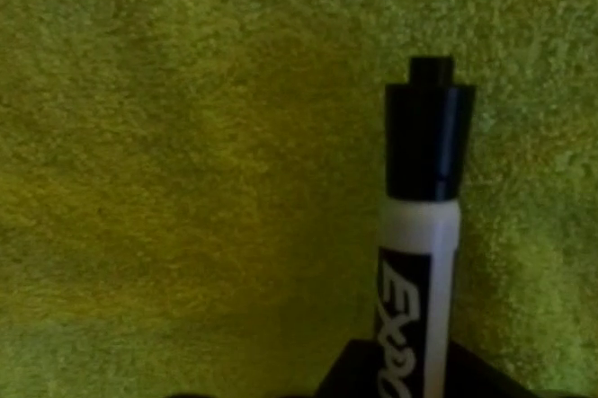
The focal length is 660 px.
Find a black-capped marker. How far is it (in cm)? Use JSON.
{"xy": [420, 235], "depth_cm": 13.1}
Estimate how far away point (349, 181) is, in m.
0.16
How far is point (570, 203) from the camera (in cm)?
15.1
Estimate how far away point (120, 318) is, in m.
0.20
